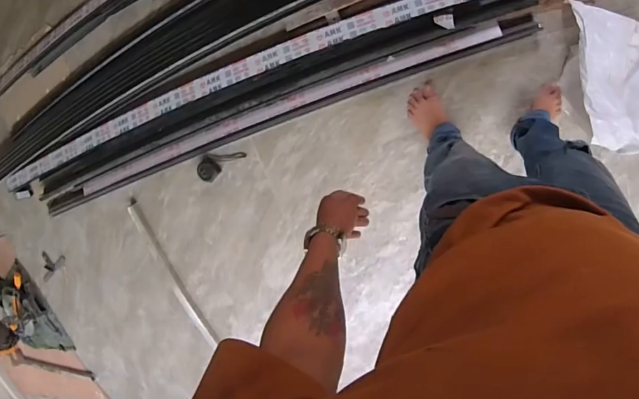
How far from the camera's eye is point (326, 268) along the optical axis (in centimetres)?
59.0

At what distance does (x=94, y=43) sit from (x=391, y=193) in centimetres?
124.6

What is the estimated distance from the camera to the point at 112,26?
4.564 ft

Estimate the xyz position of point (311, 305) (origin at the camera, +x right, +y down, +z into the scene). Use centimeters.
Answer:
(-1.3, 12.5, 50.3)

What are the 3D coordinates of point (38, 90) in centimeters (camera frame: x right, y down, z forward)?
(-124.7, -38.6, 154.9)

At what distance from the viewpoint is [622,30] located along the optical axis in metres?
0.99

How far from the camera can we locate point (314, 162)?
1442mm

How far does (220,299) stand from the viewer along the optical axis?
1736 mm

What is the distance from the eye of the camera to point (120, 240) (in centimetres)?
172.5

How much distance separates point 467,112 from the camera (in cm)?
128.8

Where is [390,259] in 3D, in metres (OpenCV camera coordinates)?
(0.246, 0.217, 1.529)

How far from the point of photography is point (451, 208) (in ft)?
1.84

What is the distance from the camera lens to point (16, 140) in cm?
151.2

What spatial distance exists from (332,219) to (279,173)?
32.63 inches

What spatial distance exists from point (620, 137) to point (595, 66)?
219 mm
